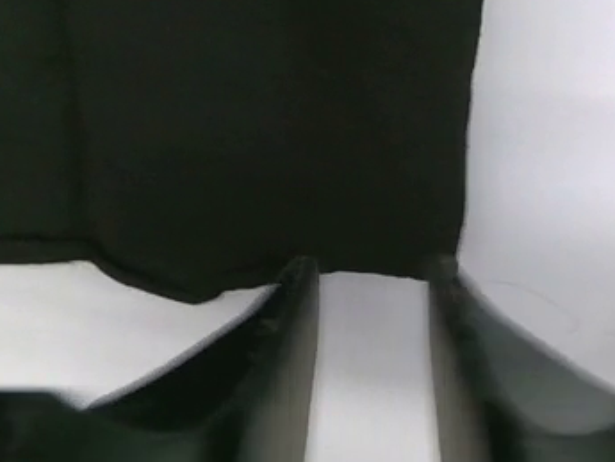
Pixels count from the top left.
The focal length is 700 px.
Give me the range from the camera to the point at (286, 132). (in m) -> It's roughly 0.180 m from the lens.
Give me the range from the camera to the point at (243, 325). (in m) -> It's roughly 0.106 m from the lens.
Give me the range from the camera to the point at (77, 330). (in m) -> It's roughly 0.258 m from the lens.
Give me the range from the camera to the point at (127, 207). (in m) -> It's roughly 0.208 m from the lens.
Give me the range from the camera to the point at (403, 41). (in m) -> It's roughly 0.157 m from the lens.
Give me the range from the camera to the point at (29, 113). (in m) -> It's roughly 0.187 m from the lens.
